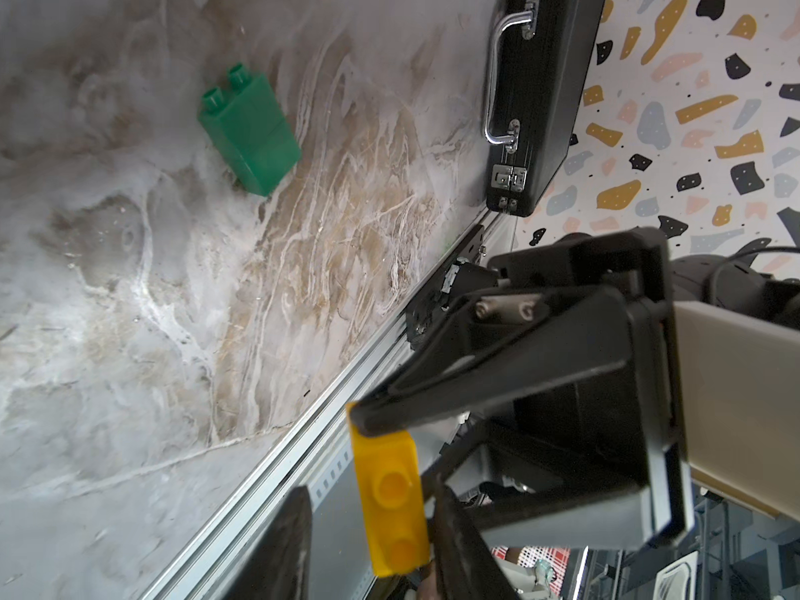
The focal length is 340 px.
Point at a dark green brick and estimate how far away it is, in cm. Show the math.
Position in the image: (249, 138)
Opposite edges: (219, 152), (281, 111)
Size in pixels = sqrt((281 - 219)^2 + (152 - 111)^2) = 74 px
Real size ≈ 3.5 cm
Distance from the camera = focal length * real size / size in pixels = 340 * 3.5 / 74 = 16.1 cm
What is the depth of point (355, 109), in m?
0.22
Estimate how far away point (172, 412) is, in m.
0.18
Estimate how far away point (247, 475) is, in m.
0.25
